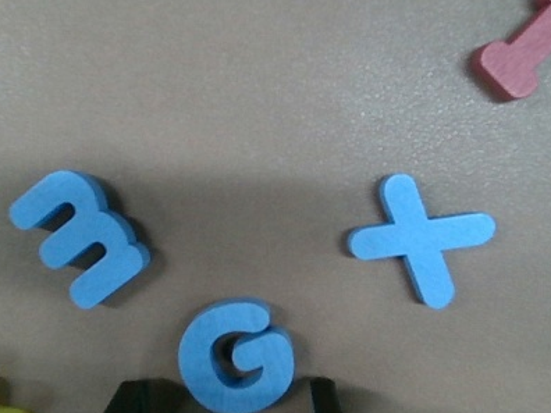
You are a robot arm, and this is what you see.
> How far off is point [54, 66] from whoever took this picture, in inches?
About 5.8 inches.
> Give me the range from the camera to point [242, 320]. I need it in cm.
About 14.4 centimeters.
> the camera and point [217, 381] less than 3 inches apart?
No.
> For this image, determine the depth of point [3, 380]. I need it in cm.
About 15.6 centimeters.
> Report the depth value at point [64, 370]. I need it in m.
About 0.155 meters.
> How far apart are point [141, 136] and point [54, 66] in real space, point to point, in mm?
About 31 millimeters.
